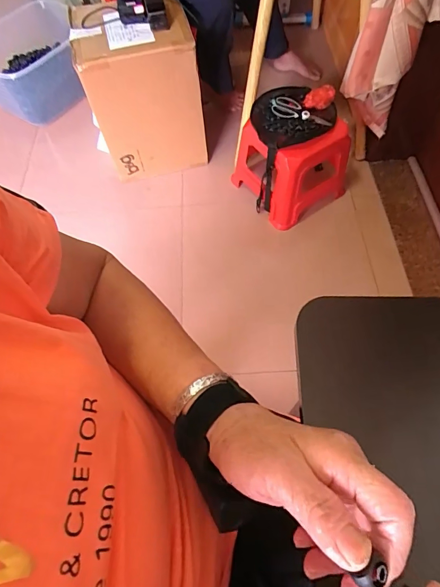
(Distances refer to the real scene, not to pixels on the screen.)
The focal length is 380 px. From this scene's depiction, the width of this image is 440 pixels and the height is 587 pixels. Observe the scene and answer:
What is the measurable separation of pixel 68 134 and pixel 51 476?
1679mm

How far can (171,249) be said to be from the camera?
1.413m

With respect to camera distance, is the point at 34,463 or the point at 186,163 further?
the point at 186,163

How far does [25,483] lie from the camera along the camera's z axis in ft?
0.640

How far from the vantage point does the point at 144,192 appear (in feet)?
4.607

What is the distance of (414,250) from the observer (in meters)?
1.220

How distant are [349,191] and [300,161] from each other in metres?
0.347

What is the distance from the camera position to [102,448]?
0.233m

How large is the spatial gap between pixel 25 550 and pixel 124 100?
1240 millimetres

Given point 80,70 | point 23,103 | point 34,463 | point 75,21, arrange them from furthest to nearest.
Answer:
point 23,103 > point 75,21 > point 80,70 > point 34,463

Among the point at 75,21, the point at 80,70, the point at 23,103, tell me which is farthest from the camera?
the point at 23,103

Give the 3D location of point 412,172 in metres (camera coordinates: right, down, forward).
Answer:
(0.697, -0.441, 1.342)

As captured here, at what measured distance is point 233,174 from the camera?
138.7 centimetres

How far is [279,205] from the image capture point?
1252 millimetres

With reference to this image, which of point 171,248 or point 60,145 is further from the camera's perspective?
point 60,145

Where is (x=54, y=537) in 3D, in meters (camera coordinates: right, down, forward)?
(-0.081, 0.119, 0.198)

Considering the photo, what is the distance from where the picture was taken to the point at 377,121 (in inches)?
47.74

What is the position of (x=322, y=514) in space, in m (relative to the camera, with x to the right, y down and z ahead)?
(0.051, 0.109, 0.197)

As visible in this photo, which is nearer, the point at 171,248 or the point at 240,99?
the point at 171,248

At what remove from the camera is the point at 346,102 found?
1.309m

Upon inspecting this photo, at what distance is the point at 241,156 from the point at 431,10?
0.639 metres

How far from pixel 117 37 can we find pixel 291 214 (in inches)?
30.29

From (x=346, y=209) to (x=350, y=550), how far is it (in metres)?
1.237
